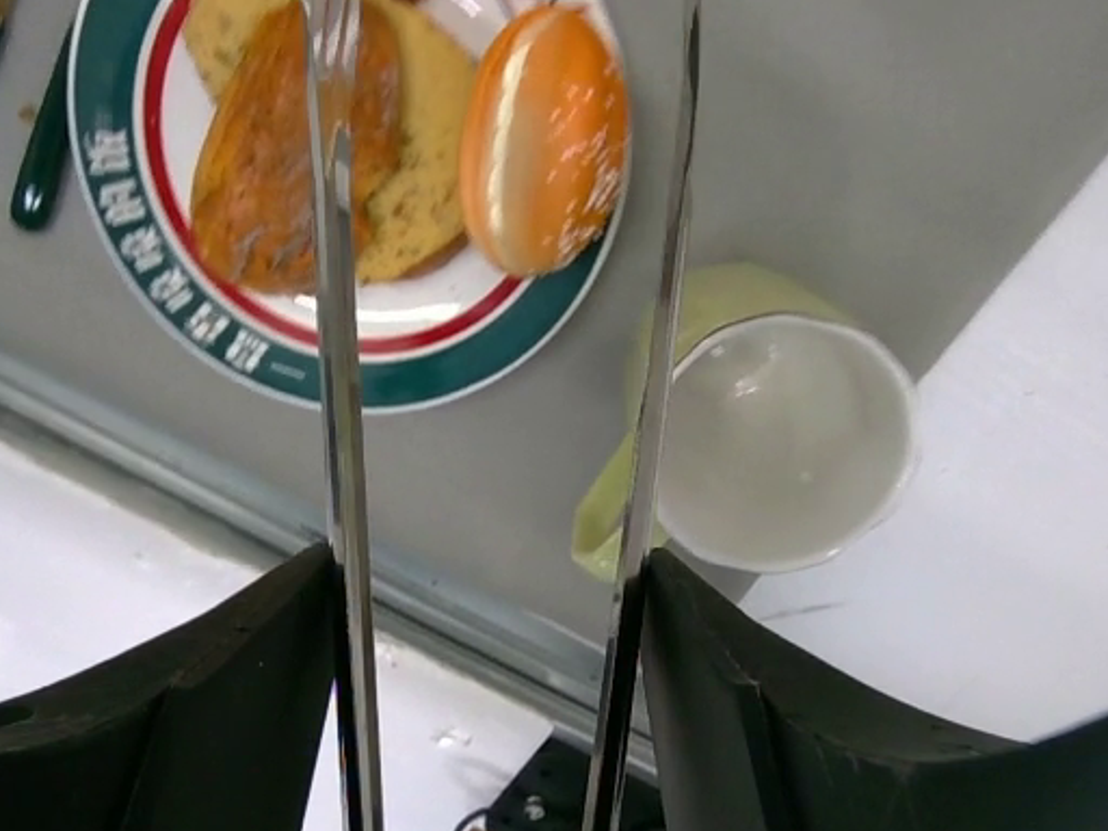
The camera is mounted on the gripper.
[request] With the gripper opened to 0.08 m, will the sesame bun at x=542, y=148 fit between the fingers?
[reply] Yes.
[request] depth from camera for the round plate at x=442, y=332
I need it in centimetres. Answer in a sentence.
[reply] Along the camera's viewing axis, the round plate at x=442, y=332 is 33.8 cm out.
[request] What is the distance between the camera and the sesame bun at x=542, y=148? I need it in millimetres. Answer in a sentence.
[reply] The sesame bun at x=542, y=148 sits 261 mm from the camera.
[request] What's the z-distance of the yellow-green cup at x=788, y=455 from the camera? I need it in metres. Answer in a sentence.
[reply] Seen from the camera, the yellow-green cup at x=788, y=455 lies at a depth of 0.279 m.
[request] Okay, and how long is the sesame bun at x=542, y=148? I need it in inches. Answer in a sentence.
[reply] The actual length of the sesame bun at x=542, y=148 is close to 3.2 in.
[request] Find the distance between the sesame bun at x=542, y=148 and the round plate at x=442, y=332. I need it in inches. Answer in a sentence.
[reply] Taking depth into account, the sesame bun at x=542, y=148 and the round plate at x=442, y=332 are 3.8 in apart.
